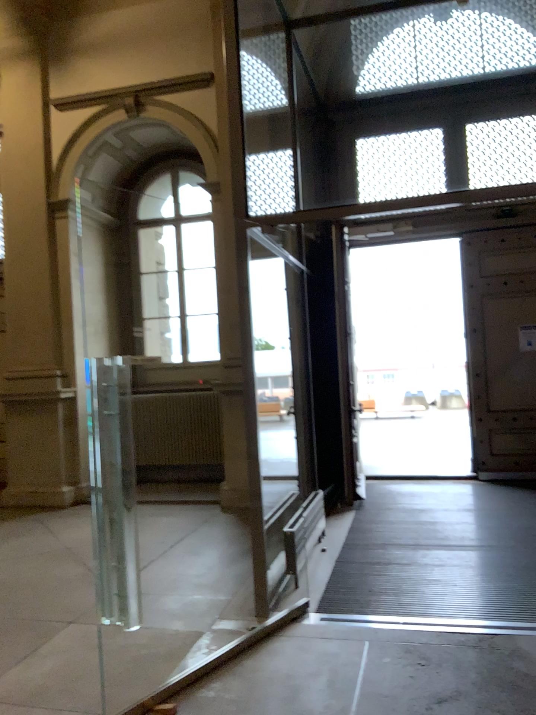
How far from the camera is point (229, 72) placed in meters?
3.56

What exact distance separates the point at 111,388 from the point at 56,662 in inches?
60.5

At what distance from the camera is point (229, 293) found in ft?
11.8

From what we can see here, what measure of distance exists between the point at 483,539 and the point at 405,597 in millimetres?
1305

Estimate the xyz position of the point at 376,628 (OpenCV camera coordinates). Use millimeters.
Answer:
(576, 1458, 3203)

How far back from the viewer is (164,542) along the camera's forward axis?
4.92 meters

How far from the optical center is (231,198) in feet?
11.7

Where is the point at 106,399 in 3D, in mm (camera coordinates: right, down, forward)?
(-710, 191, 2609)

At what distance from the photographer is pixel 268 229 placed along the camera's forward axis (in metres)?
3.61

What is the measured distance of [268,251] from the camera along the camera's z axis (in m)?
3.71

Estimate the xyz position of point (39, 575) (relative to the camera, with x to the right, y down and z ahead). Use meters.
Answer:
(-1.65, 1.58, 4.31)

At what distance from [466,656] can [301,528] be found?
2122mm

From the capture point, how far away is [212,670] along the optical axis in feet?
9.48

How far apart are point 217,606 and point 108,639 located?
2.21 feet

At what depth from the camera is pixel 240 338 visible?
11.8 feet

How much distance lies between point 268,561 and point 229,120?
9.72ft

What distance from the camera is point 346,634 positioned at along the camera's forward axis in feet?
10.4
